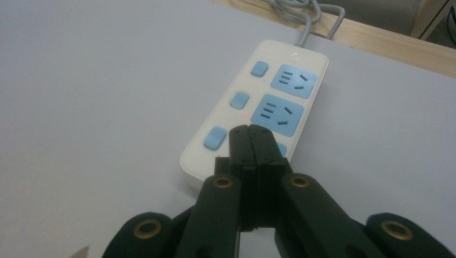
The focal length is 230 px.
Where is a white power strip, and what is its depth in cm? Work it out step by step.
Location: (268, 98)
Edges: (222, 95), (294, 146)
Size in pixels = √((294 − 222)² + (146 − 95)²) = 88 px
Actual size ≈ 7.3 cm
Depth = focal length × actual size ÷ size in pixels = 230 × 7.3 ÷ 88 = 19.1 cm
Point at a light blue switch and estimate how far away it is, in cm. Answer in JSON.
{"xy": [214, 139], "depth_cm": 17.2}
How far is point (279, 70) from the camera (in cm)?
21.6
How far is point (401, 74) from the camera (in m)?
0.26
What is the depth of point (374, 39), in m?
0.33
